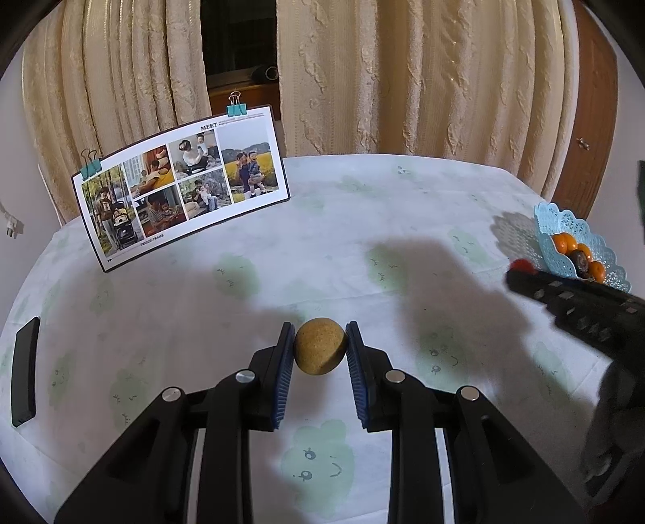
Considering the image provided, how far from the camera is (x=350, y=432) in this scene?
134 millimetres

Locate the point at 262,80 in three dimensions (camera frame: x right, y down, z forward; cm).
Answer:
(-15.5, -50.2, 52.1)

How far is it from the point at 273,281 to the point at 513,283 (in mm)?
213

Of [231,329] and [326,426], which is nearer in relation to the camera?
[326,426]

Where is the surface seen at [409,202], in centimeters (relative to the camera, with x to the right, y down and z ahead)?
(13.3, -9.4, 34.3)

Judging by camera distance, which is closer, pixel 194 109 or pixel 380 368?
pixel 380 368

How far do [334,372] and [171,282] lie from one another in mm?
195

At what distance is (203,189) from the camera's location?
11.31 inches

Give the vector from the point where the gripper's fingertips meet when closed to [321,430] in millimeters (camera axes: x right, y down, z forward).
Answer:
(2, 72, 5)

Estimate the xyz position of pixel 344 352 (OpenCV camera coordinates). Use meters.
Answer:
(0.012, 0.040, 0.110)

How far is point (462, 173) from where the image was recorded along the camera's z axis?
1.447 ft

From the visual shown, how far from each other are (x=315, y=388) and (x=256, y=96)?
0.691 meters

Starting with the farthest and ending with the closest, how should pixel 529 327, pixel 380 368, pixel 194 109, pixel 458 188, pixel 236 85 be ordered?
pixel 236 85 → pixel 194 109 → pixel 458 188 → pixel 529 327 → pixel 380 368

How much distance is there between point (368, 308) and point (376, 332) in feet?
0.081

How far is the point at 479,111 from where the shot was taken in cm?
60.1

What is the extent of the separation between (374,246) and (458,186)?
10.43 inches

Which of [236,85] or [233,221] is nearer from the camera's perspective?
[233,221]

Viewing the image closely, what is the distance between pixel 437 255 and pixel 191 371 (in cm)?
27.1

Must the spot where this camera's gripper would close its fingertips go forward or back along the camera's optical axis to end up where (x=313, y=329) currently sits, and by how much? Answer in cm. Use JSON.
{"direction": "back", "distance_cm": 2.0}

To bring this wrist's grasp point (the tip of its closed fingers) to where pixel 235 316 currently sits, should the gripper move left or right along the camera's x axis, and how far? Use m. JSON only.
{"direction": "left", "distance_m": 0.074}

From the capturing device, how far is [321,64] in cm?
46.8

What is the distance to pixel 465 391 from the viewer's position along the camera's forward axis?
0.061 meters

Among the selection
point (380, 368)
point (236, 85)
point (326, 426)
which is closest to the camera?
point (380, 368)

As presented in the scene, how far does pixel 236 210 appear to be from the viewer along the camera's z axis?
1.048 ft

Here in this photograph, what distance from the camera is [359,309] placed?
0.690ft

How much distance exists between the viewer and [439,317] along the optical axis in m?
0.200

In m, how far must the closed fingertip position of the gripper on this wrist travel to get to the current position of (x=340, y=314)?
0.078
